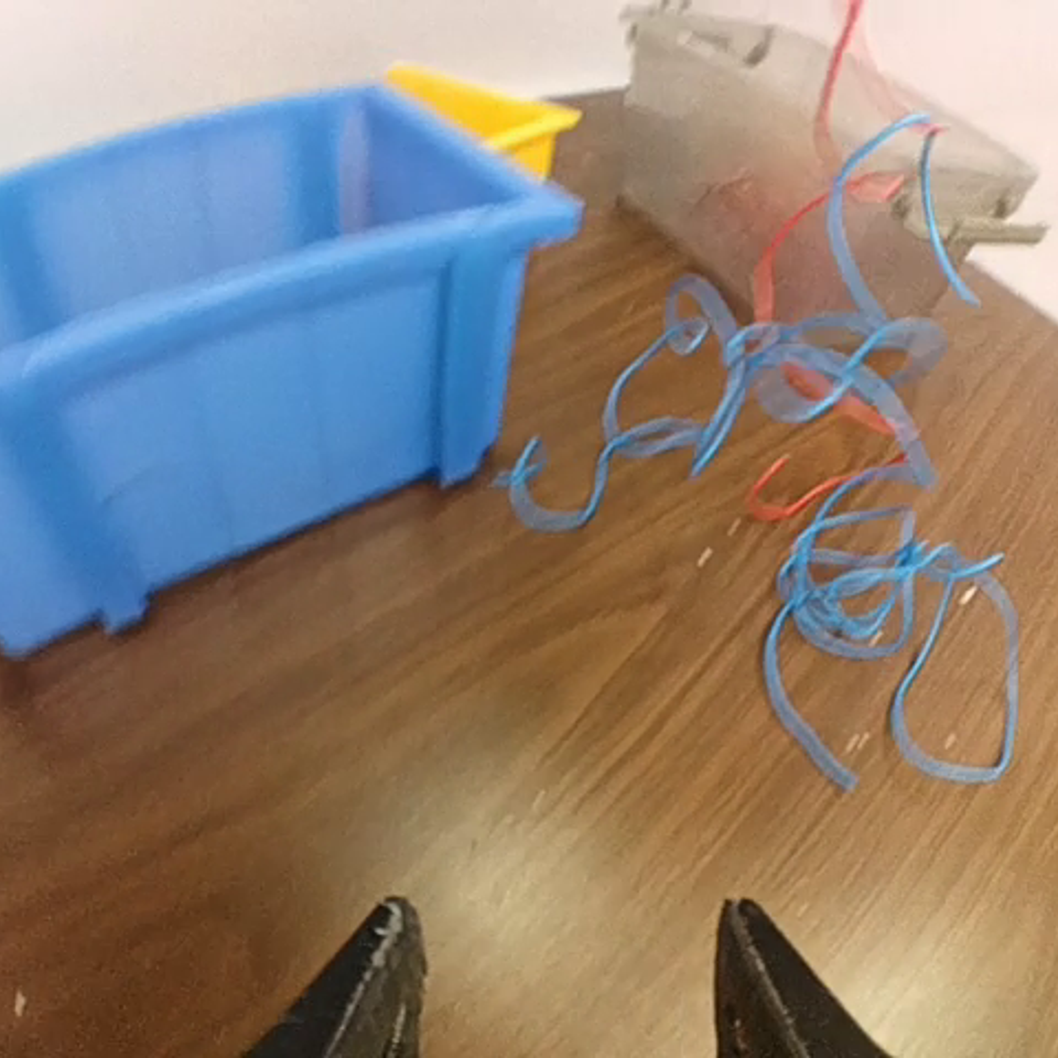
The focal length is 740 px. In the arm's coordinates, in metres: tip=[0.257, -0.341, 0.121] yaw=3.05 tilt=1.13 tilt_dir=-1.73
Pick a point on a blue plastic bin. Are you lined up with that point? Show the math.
Blue plastic bin: at (197, 336)
Where the gripper would land, going straight down: (511, 1003)
Error right in the image ≈ -0.099 m
Error up in the image ≈ 0.135 m
Image right, in the arm's axes = (cos(yaw), sin(yaw)) = (cos(3.05), sin(3.05)) = (-0.996, 0.091)
Image up, in the arm's axes = (-sin(yaw), cos(yaw)) = (-0.091, -0.996)
Move = error right × image right + error up × image up = -0.099 × (-0.996, 0.091) + 0.135 × (-0.091, -0.996) = (0.086, -0.143) m
New position = tip + move = (0.257, -0.341) + (0.086, -0.143) = (0.343, -0.484) m
Length of the move = √(0.086² + (-0.143)²) = 0.167 m
Lined up (within 0.02 m)? 0.167 ≥ 0.02, so no
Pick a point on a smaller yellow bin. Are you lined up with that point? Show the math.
Smaller yellow bin: at (521, 131)
Where the gripper would land, going straight down: (511, 1003)
Error right in the image ≈ -0.023 m
Error up in the image ≈ 0.359 m
Image right, in the arm's axes = (cos(yaw), sin(yaw)) = (cos(3.05), sin(3.05)) = (-0.996, 0.091)
Image up, in the arm's axes = (-sin(yaw), cos(yaw)) = (-0.091, -0.996)
Move = error right × image right + error up × image up = -0.023 × (-0.996, 0.091) + 0.359 × (-0.091, -0.996) = (-0.010, -0.360) m
New position = tip + move = (0.257, -0.341) + (-0.010, -0.360) = (0.247, -0.701) m
Length of the move = √((-0.010)² + (-0.360)²) = 0.360 m
Lined up (within 0.02 m)? 0.360 ≥ 0.02, so no
